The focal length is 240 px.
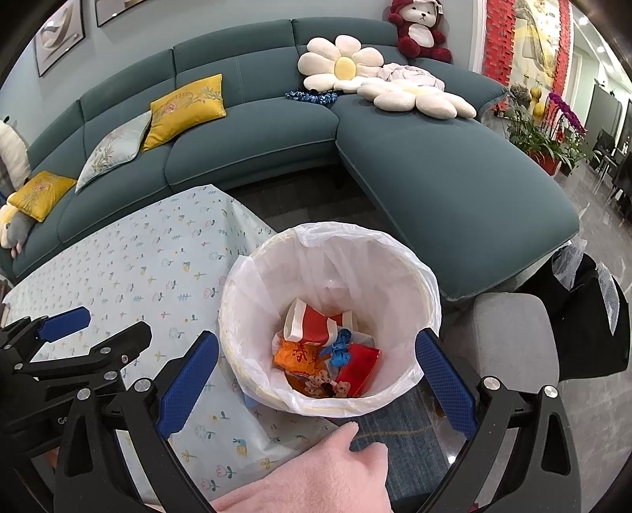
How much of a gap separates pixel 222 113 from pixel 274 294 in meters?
0.893

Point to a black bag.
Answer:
[593, 315]

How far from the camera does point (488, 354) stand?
39.3 centimetres

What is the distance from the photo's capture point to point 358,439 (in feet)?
1.745

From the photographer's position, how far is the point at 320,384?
37.9 centimetres

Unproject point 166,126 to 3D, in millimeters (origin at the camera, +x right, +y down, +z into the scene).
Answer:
(-666, -616, 803)

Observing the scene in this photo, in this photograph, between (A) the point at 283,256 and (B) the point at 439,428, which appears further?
(B) the point at 439,428

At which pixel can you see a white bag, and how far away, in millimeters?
(395, 252), 313 millimeters

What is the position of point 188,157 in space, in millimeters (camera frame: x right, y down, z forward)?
(-481, -403, 758)

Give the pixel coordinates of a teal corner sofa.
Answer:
(434, 166)

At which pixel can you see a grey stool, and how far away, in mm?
(509,339), 400 mm

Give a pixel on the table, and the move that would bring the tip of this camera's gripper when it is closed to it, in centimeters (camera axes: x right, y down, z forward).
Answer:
(157, 257), offset (-28.4, -5.2, 24.0)

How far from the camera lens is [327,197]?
1123 millimetres

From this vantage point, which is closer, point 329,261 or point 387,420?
point 329,261

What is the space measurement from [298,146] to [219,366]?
2.692 ft

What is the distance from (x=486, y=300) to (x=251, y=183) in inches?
45.85

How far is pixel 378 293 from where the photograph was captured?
38.2 cm

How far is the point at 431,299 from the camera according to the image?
0.869 ft

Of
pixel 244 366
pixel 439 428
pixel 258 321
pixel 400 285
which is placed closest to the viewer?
pixel 244 366

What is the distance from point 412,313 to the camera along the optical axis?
30.2 cm

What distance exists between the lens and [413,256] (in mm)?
301

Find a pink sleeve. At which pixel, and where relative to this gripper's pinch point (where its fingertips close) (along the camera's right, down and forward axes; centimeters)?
[308,474], offset (-0.9, 16.0, 4.0)

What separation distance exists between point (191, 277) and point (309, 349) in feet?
0.740
